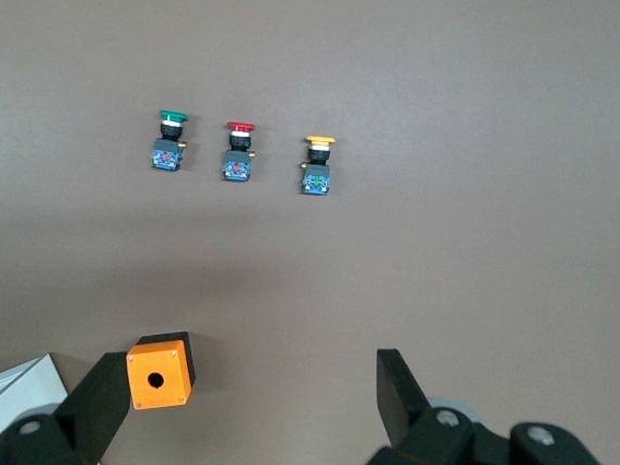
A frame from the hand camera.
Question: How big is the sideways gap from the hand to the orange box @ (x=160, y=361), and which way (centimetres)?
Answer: Measured left/right from the fingertips, the orange box sits 14.4 centimetres to the left.

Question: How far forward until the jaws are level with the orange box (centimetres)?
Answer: Looking down the gripper's axis, the fingertips are behind the orange box by 37.3 centimetres.

